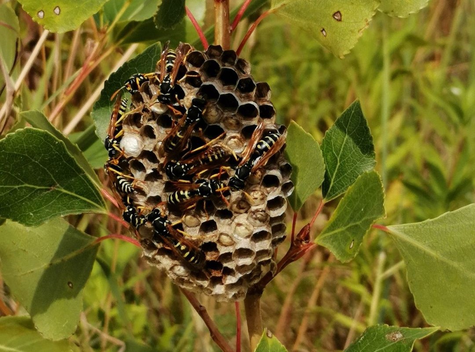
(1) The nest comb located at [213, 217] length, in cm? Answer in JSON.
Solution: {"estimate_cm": 6}
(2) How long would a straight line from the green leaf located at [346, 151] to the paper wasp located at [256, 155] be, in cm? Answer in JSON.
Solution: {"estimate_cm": 3}
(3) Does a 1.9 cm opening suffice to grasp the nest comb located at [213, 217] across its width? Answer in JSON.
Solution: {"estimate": false}
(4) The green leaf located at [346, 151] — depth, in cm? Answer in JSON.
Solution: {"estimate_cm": 20}
